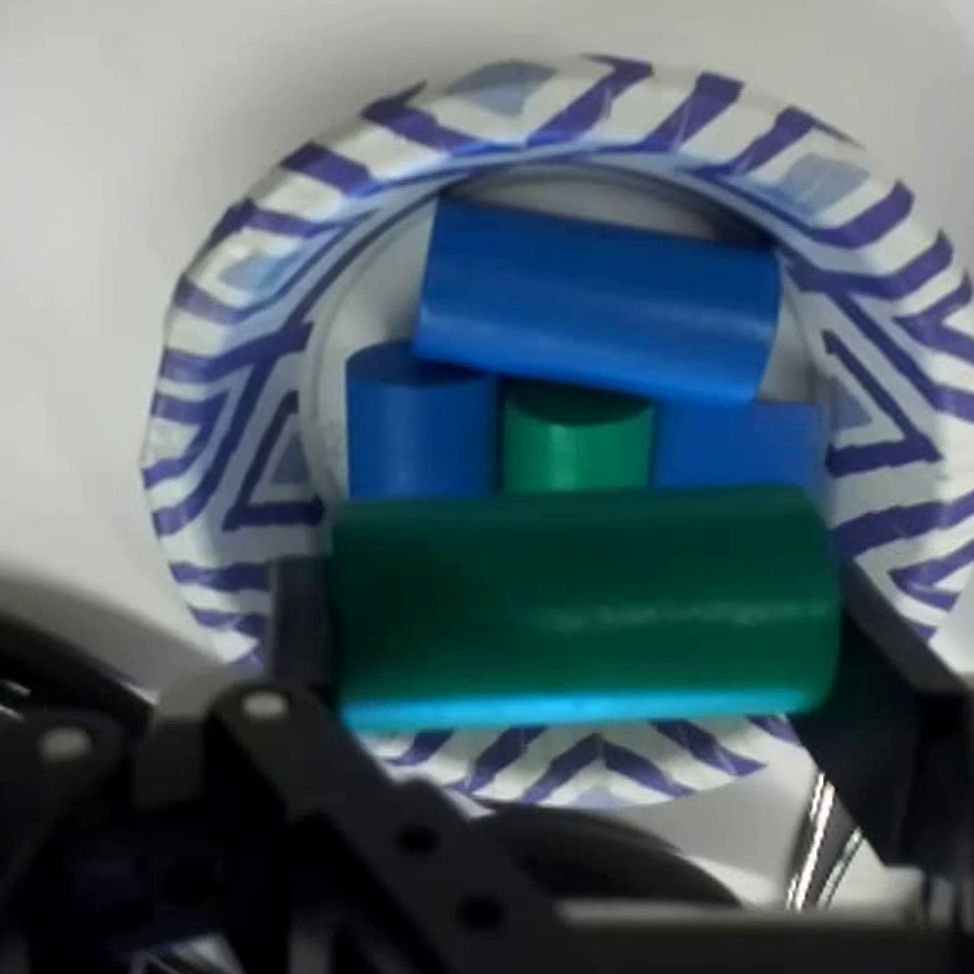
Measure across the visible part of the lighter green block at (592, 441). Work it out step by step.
True size ≈ 2.7 cm
Endpoints: (502, 438), (650, 444)
Size in the image = sqrt((650 - 502)^2 + (444 - 438)^2) = 148 px
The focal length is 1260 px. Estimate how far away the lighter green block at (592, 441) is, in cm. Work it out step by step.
Depth = focal length * true size / size in the image = 1260 * 2.7 / 148 = 23.0 cm
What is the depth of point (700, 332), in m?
0.214
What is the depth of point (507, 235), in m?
0.220
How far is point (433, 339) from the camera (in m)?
0.224
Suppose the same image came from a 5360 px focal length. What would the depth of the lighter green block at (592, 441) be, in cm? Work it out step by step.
Depth = focal length * true size / size in the image = 5360 * 2.7 / 148 = 97.8 cm
